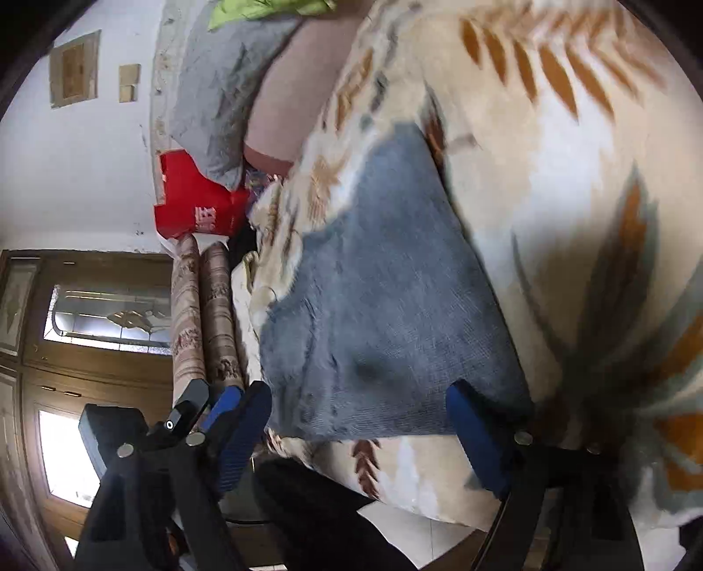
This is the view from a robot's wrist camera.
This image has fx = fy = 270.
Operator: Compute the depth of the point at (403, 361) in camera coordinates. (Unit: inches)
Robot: 6.5
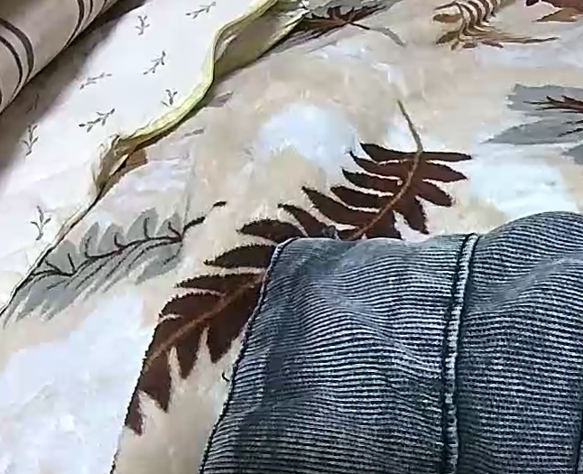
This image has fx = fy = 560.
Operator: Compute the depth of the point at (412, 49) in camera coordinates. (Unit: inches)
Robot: 13.9
